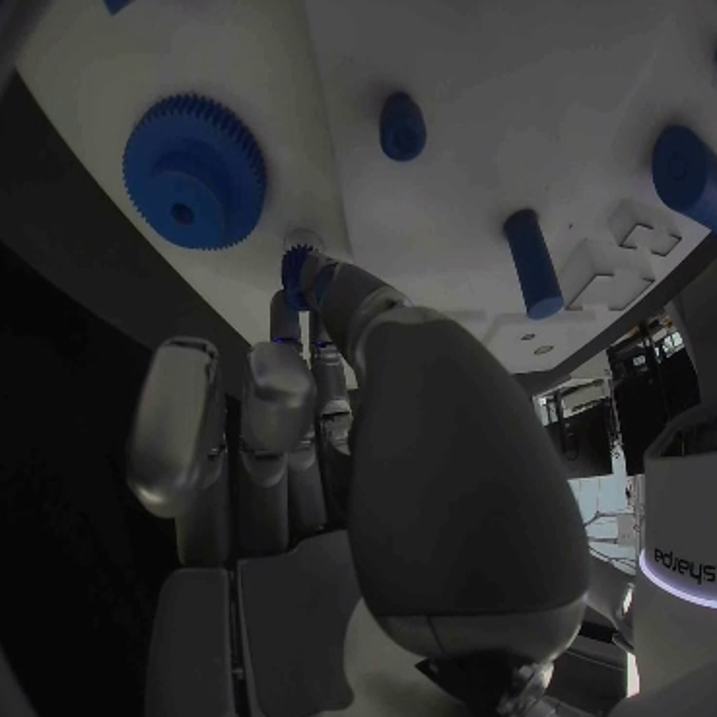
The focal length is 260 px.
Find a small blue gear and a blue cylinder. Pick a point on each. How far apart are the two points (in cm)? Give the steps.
Small blue gear: at (193, 170), depth ~ 6.7 cm
Blue cylinder: at (543, 298), depth ~ 8.9 cm
Difference in the image plane ~ 13.3 cm
Depth difference = 8.9 - 6.7 = 2.2 cm
Distance = sqrt(difference in the image plane**2 + depth difference**2) = sqrt(13.3**2 + 2.2**2) = 13.5 cm
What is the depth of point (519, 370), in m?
0.331
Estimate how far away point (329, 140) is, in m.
0.084
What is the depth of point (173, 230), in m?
0.085
